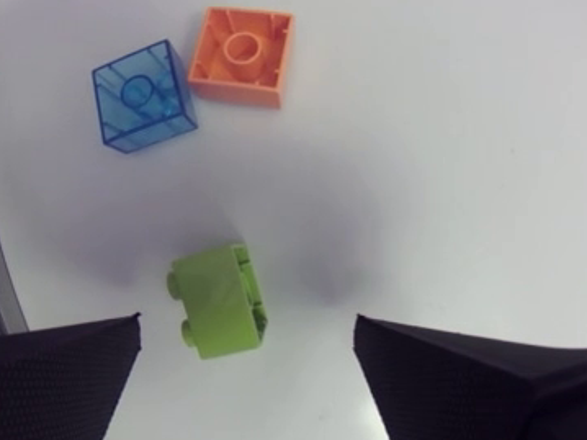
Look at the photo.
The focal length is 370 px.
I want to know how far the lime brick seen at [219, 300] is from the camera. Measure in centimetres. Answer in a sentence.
The distance between the lens and the lime brick seen at [219, 300] is 10.4 centimetres.

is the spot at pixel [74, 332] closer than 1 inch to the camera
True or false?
false

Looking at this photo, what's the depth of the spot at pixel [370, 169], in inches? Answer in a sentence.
The spot at pixel [370, 169] has a depth from the camera of 5.4 inches.

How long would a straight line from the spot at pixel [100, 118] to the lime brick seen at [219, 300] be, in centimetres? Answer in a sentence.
The actual distance between the spot at pixel [100, 118] and the lime brick seen at [219, 300] is close to 7.6 centimetres.

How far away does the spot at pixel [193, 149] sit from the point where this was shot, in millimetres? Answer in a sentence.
Seen from the camera, the spot at pixel [193, 149] lies at a depth of 138 millimetres.

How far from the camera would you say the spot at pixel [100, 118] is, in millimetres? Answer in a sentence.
The estimated depth of the spot at pixel [100, 118] from the camera is 115 millimetres.

